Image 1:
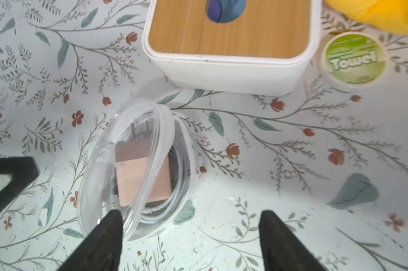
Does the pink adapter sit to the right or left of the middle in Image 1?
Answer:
Left
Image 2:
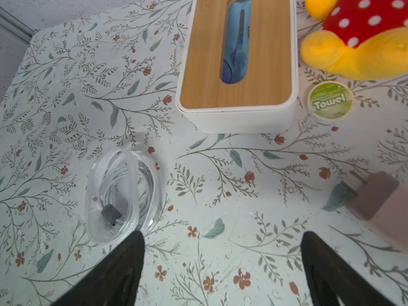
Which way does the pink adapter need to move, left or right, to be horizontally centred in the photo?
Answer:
Left
